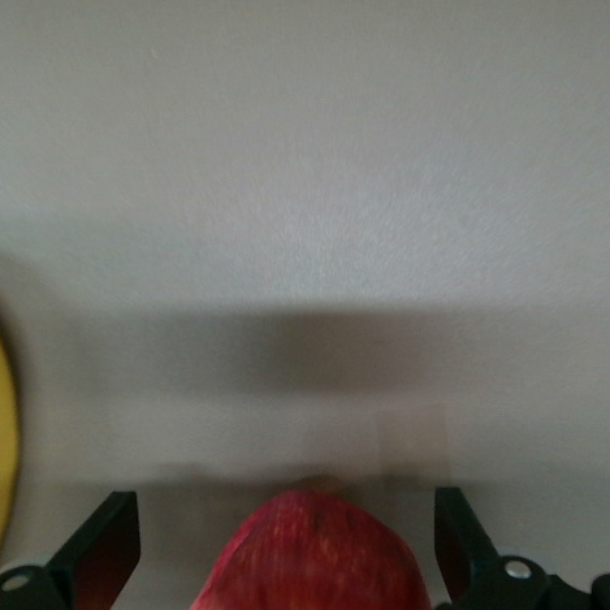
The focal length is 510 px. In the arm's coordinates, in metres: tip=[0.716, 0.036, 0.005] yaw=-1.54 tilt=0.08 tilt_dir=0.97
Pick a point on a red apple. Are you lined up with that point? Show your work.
Red apple: pixel (310, 554)
Where the gripper would land: (289, 500)
Offset right in the image ≈ 0.009 m
Offset up in the image ≈ -0.002 m
Image right, in the arm's axes = (cos(yaw), sin(yaw)) = (cos(-1.54), sin(-1.54)) = (0.031, -1.000)
Image up, in the arm's axes = (-sin(yaw), cos(yaw)) = (1.000, 0.031)
Move = offset right × image right + offset up × image up = 0.009 × (0.031, -1.000) + (-0.002) × (1.000, 0.031) = (-0.002, -0.009) m
Target = tip + move = (0.716, 0.036) + (-0.002, -0.009) = (0.714, 0.027) m
Distance to move = √((-0.002)² + (-0.009)²) = 0.009 m
Lined up (within 0.02 m)? 0.009 < 0.02, so yes
